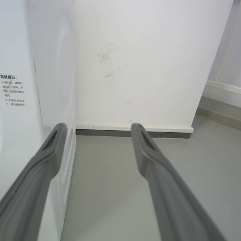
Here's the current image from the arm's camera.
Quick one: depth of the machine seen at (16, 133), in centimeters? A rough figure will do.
26 centimeters
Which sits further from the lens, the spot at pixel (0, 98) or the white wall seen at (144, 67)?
The white wall seen at (144, 67)
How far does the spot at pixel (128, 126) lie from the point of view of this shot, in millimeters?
995 millimeters
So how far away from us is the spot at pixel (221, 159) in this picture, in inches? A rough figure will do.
37 inches
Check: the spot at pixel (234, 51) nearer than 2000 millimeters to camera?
Yes
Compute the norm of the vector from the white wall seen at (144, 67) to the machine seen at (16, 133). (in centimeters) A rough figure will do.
72 centimeters
